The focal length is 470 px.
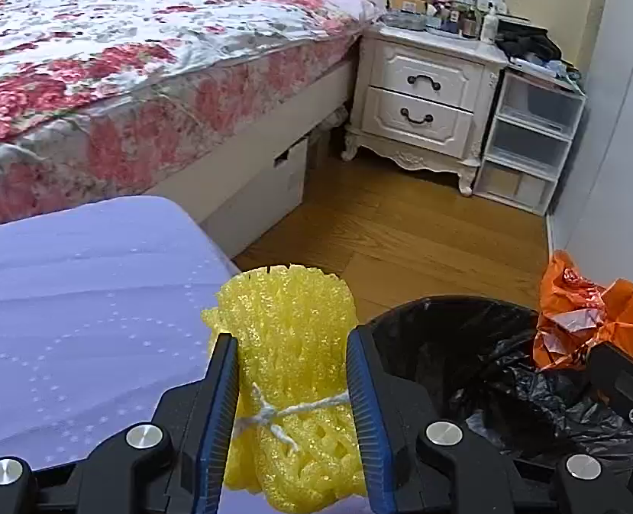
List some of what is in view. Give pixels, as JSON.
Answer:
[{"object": "yellow foam net", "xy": [285, 380]}]

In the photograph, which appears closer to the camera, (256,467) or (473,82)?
(256,467)

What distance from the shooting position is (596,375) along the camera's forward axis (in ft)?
0.48

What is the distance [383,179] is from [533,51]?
0.76 meters

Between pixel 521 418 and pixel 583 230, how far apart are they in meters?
0.97

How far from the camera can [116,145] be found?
26.27 inches

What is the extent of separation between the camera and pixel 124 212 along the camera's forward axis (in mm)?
354

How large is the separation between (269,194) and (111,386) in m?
1.14

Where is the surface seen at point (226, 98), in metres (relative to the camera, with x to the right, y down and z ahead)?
(-0.185, -0.328, 0.919)

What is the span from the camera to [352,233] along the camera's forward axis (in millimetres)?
1469

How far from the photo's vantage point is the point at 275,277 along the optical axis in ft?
0.45

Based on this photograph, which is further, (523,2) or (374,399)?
(523,2)

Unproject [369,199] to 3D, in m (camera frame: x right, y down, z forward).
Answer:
(0.189, -0.201, 1.641)

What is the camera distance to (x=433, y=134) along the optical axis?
5.450 feet

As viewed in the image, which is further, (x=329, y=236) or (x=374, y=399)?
(x=329, y=236)

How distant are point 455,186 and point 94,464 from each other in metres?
1.86

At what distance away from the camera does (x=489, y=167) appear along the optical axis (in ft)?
5.59

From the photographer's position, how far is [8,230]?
31.7cm
